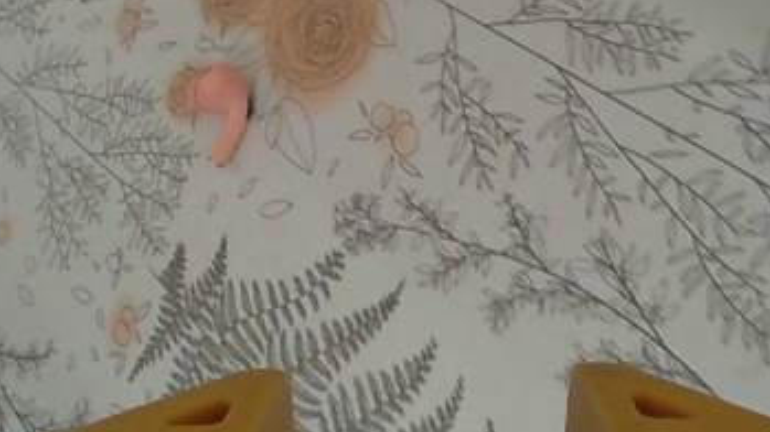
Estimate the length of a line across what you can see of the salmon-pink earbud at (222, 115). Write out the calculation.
Physical span ≈ 3.2 cm
Edges: (222, 65), (222, 166)
Apparent span = 166 − 65 = 101 px
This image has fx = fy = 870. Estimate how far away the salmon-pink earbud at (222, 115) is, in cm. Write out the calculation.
Distance from the camera = focal length × physical span / apparent span = 870 × 3.2 / 101 = 27.6 cm
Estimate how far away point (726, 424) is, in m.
0.077
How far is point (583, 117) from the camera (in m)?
0.221
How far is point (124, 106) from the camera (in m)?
0.311
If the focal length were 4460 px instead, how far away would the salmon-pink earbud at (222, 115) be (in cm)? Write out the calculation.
Distance from the camera = focal length × physical span / apparent span = 4460 × 3.2 / 101 = 141.3 cm
